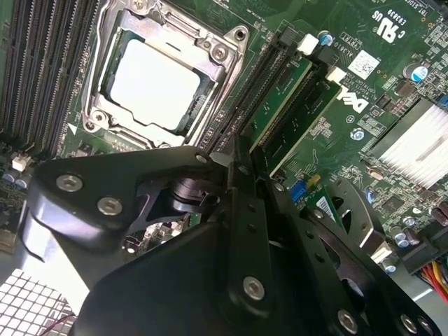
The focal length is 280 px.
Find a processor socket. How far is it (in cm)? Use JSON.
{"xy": [164, 73], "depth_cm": 15.2}
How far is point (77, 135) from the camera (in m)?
0.183
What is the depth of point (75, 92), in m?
0.168
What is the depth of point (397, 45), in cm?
14.5
